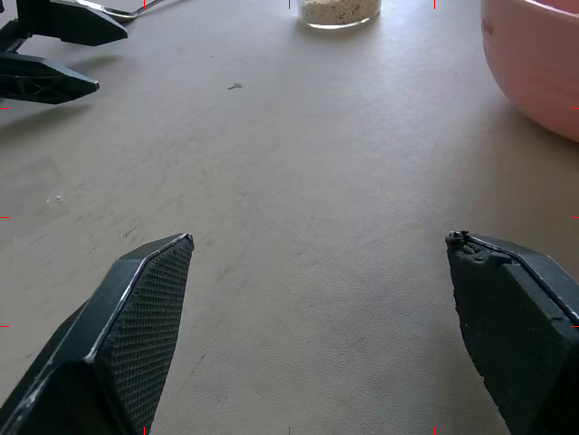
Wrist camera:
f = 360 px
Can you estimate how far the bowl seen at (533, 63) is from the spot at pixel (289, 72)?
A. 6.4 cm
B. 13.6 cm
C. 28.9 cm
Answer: B. 13.6 cm
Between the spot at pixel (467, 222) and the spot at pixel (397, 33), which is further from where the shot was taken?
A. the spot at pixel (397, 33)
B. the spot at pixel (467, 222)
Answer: A. the spot at pixel (397, 33)
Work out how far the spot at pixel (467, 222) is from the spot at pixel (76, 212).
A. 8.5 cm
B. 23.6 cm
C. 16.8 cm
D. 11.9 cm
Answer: C. 16.8 cm
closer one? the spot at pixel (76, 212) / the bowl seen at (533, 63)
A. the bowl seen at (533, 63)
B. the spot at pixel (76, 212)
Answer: A. the bowl seen at (533, 63)
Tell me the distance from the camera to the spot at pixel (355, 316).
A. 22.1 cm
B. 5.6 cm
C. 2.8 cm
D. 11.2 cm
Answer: D. 11.2 cm
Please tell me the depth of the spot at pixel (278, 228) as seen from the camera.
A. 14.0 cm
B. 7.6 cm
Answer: A. 14.0 cm
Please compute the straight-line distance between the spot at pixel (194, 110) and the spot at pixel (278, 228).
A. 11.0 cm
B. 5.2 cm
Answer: A. 11.0 cm
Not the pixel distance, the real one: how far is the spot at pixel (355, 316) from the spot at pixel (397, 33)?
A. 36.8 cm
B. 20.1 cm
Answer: B. 20.1 cm
